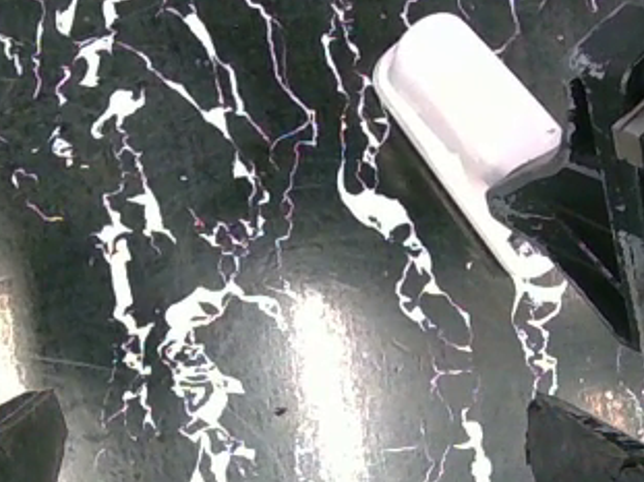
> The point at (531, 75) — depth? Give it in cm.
~33.4 centimetres
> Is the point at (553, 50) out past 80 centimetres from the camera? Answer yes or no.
No
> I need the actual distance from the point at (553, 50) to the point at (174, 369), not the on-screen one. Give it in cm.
~19.8 centimetres
